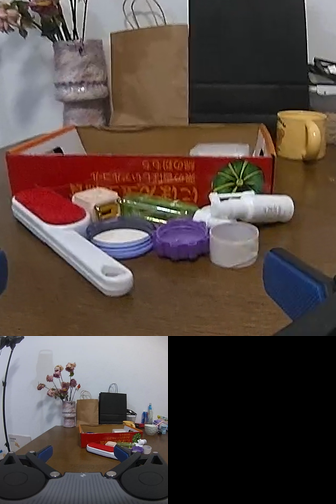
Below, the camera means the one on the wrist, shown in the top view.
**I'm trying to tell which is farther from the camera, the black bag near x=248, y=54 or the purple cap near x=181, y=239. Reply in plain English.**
Checking the black bag near x=248, y=54 against the purple cap near x=181, y=239, the farther from the camera turns out to be the black bag.

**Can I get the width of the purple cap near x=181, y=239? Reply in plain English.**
The real-world width of the purple cap near x=181, y=239 is close to 5.0 cm.

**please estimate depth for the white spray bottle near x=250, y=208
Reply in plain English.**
The estimated depth of the white spray bottle near x=250, y=208 from the camera is 37.8 cm.

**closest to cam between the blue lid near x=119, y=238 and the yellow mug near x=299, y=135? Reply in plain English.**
Of the blue lid near x=119, y=238 and the yellow mug near x=299, y=135, the one in front from the camera's view is the blue lid.

